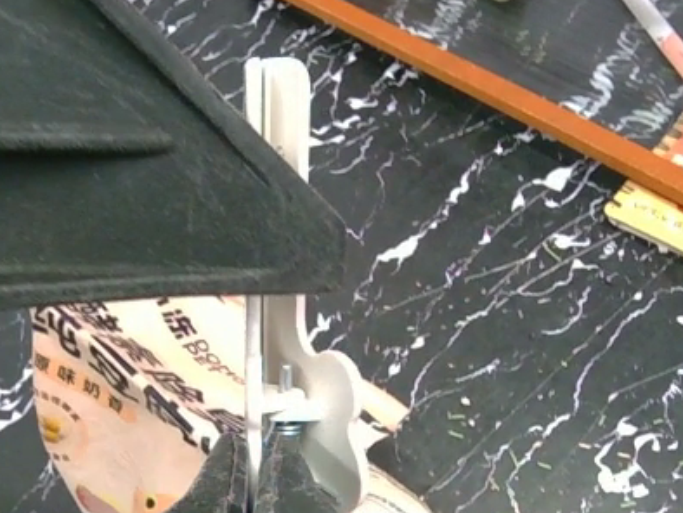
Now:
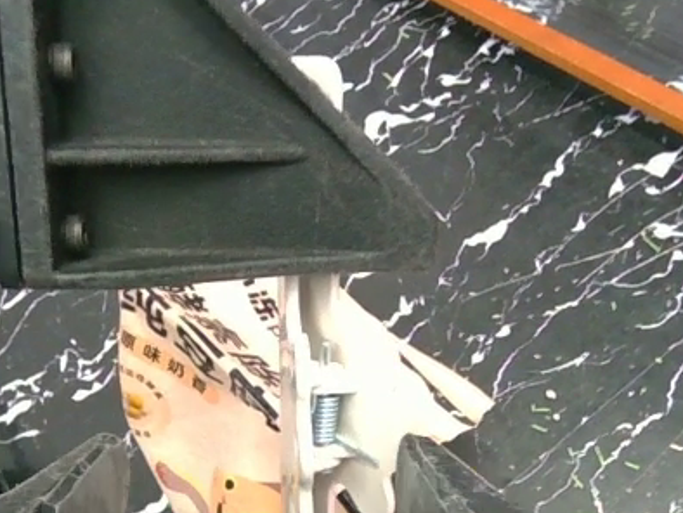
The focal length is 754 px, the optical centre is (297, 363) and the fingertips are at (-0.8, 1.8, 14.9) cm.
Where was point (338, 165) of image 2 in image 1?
[215, 159]
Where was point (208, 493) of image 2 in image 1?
out of view
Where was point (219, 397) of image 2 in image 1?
[135, 416]
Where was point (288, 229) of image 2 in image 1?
[153, 240]
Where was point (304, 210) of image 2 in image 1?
[172, 216]
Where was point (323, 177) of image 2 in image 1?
[196, 174]
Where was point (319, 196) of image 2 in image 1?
[192, 198]
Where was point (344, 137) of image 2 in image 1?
[219, 122]
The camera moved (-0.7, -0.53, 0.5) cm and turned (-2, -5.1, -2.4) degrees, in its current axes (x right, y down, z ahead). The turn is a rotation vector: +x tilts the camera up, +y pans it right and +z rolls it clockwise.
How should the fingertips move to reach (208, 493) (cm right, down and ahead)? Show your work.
Same point in image 1: out of view, so can't triangulate
Estimated depth ≈ 33.9 cm
Right of the camera = (x - centre x) × depth / focal length = (208 - 297) × 33.9 / 754 = -4.0 cm
Down from the camera = (y - centre y) × depth / focal length = (493 - 363) × 33.9 / 754 = 5.8 cm
From the fingertips = (right, down, depth) - fingertips = (-4.0, 5.8, 33.9) - (-0.8, 1.8, 14.9) = (-3.2, 4.0, 19.0) cm
If I closed now, would that point be between the fingertips? no
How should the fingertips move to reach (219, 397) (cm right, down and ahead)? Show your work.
Same point in image 1: (135, 416)
Lens distortion: small
Without the rotation = (135, 416) rotated by (2, 5.1, 2.4) degrees = (203, 384)
Parallax in x = 203 - 219 = -16 px
Pixels from centre = 203 - 297 = -94 px
Depth = (focal length × move right - pixels from centre × move ahead) / parallax = (754 × (-0.7) - (-94) × 0.5) / (-16) = (-527.8 - (-47)) / (-16) = -480.8 / (-16) = 30.1 cm
Right of the camera = (x - centre x) × depth / focal length = (219 - 297) × 30.1 / 754 = -3.1 cm
Down from the camera = (y - centre y) × depth / focal length = (397 - 363) × 30.1 / 754 = 1.4 cm
From the fingertips = (right, down, depth) - fingertips = (-3.1, 1.4, 30.1) - (-0.8, 1.8, 14.9) = (-2.3, -0.4, 15.2) cm
If I closed now, would that point be between the fingertips? no
